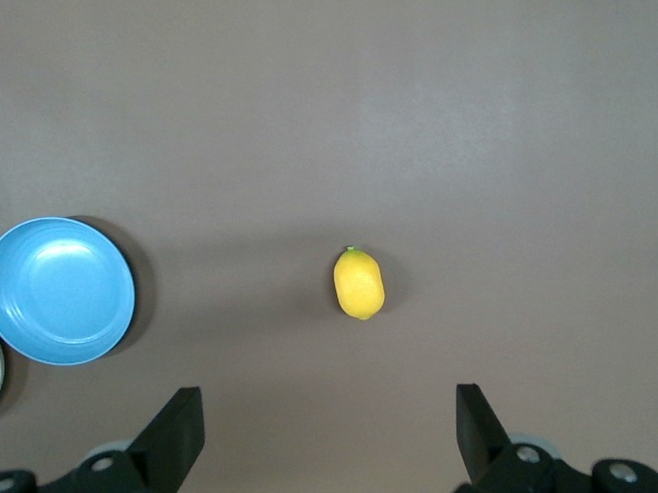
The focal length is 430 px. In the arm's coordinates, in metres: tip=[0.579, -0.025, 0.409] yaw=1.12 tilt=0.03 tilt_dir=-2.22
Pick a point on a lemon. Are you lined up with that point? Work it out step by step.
Lemon: pixel (357, 274)
Going straight down, the gripper lands at: (357, 245)
Error right in the image ~ 0.002 m
Error up in the image ~ -0.029 m
Image right, in the arm's axes = (cos(yaw), sin(yaw)) = (cos(1.12), sin(1.12)) = (0.436, 0.900)
Image up, in the arm's axes = (-sin(yaw), cos(yaw)) = (-0.900, 0.436)
Move = error right * image right + error up * image up = 0.002 * (0.436, 0.900) + (-0.029) * (-0.900, 0.436) = (0.027, -0.011) m
New position = tip + move = (0.579, -0.025) + (0.027, -0.011) = (0.606, -0.036) m
Length of the move = sqrt(0.027**2 + (-0.011)**2) = 0.029 m
Lined up (within 0.02 m)? 0.029 >= 0.02, so no
